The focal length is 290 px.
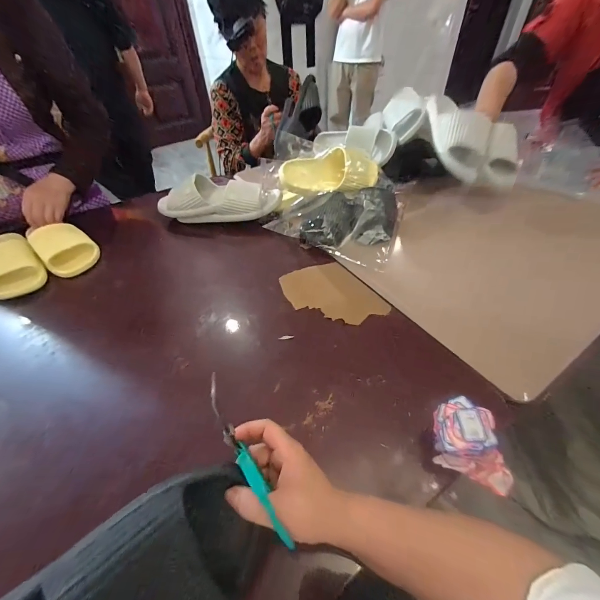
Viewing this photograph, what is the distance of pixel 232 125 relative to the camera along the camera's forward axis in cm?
106.3

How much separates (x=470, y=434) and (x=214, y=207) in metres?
0.65

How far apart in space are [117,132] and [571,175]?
209.3 centimetres

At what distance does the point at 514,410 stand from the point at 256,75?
1.39 m

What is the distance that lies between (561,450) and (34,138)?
1.53 metres

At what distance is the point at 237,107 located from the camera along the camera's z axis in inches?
41.51

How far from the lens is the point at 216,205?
0.69 meters

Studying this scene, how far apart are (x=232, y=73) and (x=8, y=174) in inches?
29.75

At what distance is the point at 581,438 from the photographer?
2.462ft

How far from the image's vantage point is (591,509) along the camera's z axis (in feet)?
2.51

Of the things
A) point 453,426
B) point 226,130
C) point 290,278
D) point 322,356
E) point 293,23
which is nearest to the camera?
point 453,426

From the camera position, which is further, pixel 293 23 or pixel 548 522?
pixel 293 23

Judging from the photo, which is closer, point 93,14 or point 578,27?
point 578,27

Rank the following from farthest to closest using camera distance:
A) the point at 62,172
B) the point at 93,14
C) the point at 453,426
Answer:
the point at 93,14 > the point at 62,172 > the point at 453,426

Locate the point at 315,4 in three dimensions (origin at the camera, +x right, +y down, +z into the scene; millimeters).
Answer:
(113, -2135, 2086)

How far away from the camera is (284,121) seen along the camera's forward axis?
86.6 centimetres

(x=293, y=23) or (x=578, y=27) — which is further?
(x=293, y=23)

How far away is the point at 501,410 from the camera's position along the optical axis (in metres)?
0.95

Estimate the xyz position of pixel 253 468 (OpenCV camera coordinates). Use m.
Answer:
(-0.039, 0.143, 0.245)

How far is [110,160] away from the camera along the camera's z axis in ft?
5.32

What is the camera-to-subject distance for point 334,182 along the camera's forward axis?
2.232 ft

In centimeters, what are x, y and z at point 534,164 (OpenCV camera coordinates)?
(68.2, -39.5, 84.2)

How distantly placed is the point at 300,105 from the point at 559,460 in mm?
1258
